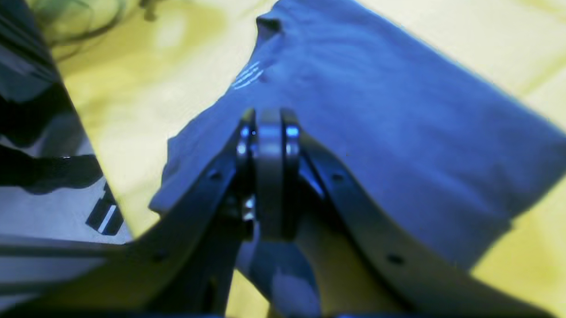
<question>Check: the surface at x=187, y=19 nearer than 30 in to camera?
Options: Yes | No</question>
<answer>Yes</answer>
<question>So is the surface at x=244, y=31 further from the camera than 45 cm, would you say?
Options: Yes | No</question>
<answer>No</answer>
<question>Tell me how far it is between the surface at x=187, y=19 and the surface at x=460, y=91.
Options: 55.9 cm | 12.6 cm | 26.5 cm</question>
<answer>26.5 cm</answer>
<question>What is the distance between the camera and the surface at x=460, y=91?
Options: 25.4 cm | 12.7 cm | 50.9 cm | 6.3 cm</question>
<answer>25.4 cm</answer>
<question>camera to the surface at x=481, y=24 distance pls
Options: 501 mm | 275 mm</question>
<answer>275 mm</answer>
